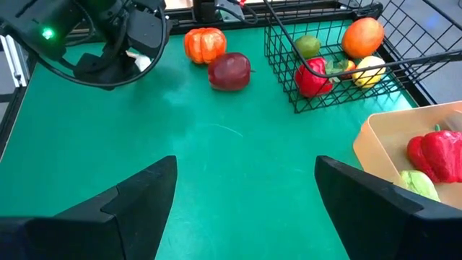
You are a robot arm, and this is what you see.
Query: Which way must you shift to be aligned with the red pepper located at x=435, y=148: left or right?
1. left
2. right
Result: 2. right
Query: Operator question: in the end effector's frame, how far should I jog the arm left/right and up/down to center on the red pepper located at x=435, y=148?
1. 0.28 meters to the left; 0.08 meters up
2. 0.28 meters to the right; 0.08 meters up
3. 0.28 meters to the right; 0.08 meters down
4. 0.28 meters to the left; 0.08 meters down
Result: 3. 0.28 meters to the right; 0.08 meters down
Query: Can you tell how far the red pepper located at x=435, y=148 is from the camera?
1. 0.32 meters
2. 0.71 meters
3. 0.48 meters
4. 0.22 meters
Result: 1. 0.32 meters
